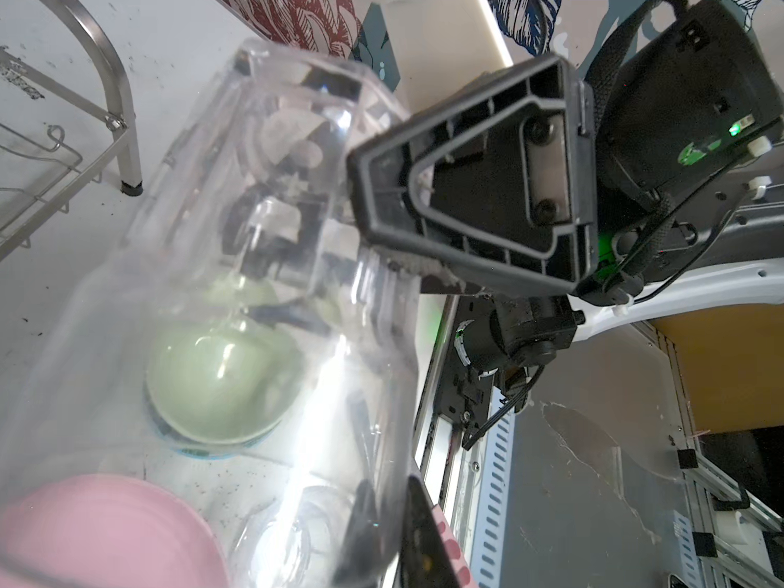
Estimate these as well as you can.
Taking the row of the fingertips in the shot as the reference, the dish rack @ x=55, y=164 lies above it.
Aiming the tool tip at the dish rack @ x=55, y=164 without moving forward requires 0.290 m left and 0.043 m up.
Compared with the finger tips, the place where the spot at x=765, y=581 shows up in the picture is lower.
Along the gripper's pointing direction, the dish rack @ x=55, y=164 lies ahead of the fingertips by 0.266 m.
